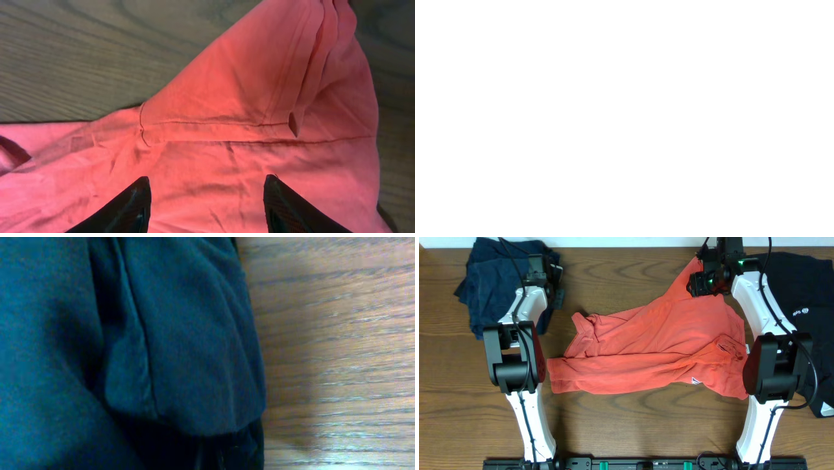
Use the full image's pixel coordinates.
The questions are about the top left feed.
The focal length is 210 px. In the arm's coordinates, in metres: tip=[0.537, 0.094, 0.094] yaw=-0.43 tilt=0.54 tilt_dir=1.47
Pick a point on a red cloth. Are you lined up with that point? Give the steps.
Red cloth: at (246, 97)
Going straight down, the gripper lands at: (226, 162)
Gap right in the picture ≈ 0.019 m
Gap up in the picture ≈ 0.056 m
Picture right, in the arm's axes = (cos(yaw), sin(yaw)) = (cos(-0.43), sin(-0.43)) = (0.909, -0.417)
Picture up, in the arm's axes = (-sin(yaw), cos(yaw)) = (0.417, 0.909)
Move = gap right · picture right + gap up · picture up = 0.019 · (0.909, -0.417) + 0.056 · (0.417, 0.909) = (0.041, 0.043) m
Target = tip + move = (0.537, 0.094) + (0.041, 0.043) = (0.578, 0.137) m
Length of the move = √(0.041² + 0.043²) = 0.059 m
Lined up (within 0.02 m)? 0.059 ≥ 0.02, so no
